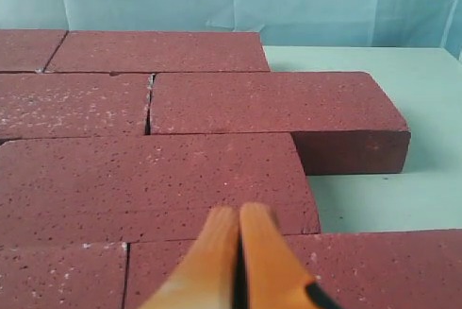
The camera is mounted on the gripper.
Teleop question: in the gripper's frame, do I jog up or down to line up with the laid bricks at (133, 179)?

down

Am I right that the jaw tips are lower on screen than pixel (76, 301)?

no

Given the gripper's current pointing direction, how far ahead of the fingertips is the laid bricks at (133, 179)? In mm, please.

206

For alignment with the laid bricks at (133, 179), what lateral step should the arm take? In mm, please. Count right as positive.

-79

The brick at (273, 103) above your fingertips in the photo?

yes

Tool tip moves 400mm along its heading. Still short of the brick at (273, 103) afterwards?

no

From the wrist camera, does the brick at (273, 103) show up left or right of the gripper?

right

